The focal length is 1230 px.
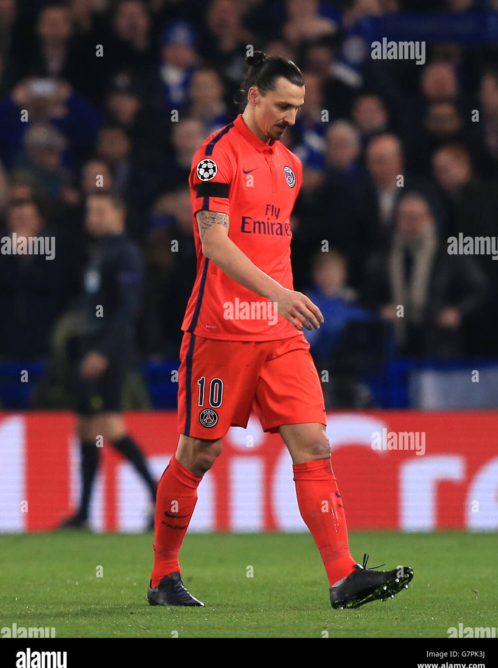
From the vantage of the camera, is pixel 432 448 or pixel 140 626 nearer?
pixel 140 626

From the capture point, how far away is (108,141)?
34.9 ft

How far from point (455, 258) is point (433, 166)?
1337 mm

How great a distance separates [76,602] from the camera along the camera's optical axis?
511 cm

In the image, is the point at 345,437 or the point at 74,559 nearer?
the point at 74,559

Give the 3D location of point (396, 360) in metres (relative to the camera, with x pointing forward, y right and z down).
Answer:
(8.90, 1.07, 0.19)

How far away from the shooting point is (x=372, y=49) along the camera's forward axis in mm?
10884

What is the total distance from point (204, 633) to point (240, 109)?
7.02 feet

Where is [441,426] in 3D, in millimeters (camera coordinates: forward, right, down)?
(8599, 1347, 651)

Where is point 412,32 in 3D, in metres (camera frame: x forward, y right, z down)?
(11.02, 1.47, -2.71)

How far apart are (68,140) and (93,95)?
2.15 ft

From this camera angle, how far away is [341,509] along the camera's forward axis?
471 cm

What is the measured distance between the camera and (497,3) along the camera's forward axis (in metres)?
11.3

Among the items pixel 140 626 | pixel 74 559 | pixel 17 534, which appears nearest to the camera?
pixel 140 626

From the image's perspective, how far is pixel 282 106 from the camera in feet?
15.5

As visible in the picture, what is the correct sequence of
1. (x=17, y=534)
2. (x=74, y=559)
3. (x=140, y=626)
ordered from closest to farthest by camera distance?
(x=140, y=626), (x=74, y=559), (x=17, y=534)

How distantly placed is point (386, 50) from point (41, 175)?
325cm

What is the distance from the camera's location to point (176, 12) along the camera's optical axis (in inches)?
454

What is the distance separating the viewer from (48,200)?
1000 centimetres

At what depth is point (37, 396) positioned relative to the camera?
9252 mm

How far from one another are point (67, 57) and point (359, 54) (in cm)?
272

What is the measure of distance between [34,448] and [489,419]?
324 centimetres

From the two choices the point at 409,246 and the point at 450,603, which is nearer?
the point at 450,603
